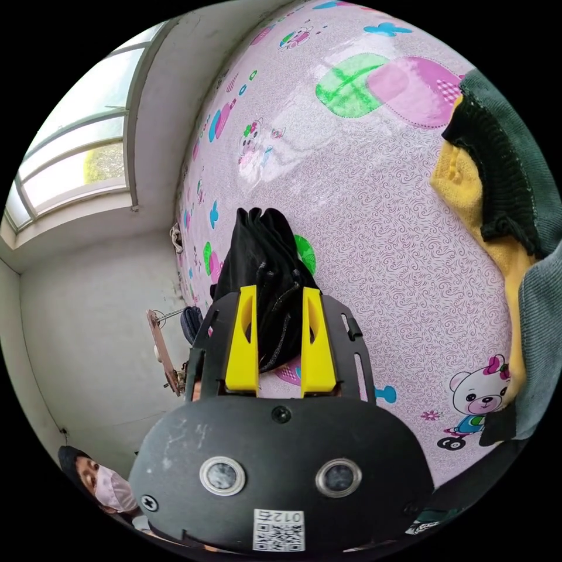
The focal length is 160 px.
**By what amount is the point at x=228, y=215 deeper than the point at x=362, y=195?**
38.3 cm.

**Find the distance between the point at x=370, y=208 and the camera.**
22.5 cm.

**How far is it from the point at x=370, y=208 over to the point at x=157, y=230?**
326.0 cm.

**Can you tell how much farther the camera is from the point at x=157, y=230 than from the point at x=422, y=359?**
210.3 cm.

**Let me know the depth of the point at x=275, y=218.**
35.1 cm.

